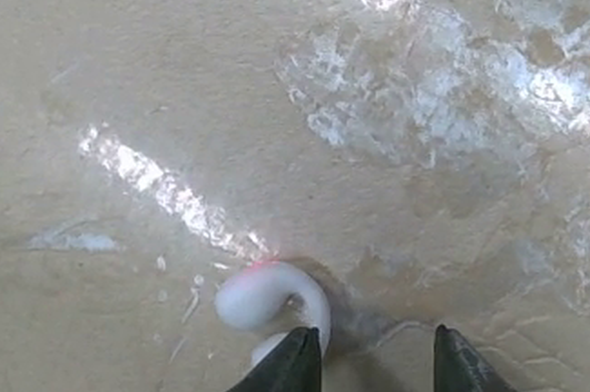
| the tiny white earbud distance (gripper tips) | 2.9 cm |
